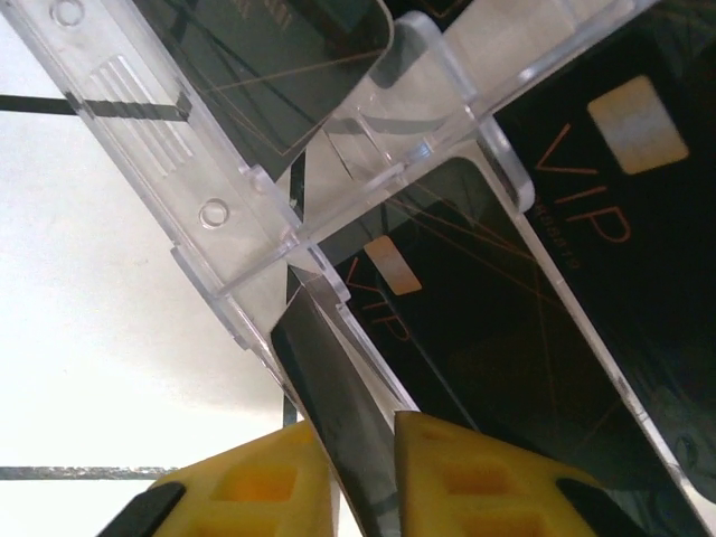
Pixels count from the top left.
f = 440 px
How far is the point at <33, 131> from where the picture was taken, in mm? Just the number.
114
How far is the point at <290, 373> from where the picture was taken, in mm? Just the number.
62
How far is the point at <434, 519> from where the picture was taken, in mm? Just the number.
55
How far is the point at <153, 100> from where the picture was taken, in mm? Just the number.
116
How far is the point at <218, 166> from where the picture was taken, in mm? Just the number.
118
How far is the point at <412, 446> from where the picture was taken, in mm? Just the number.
74
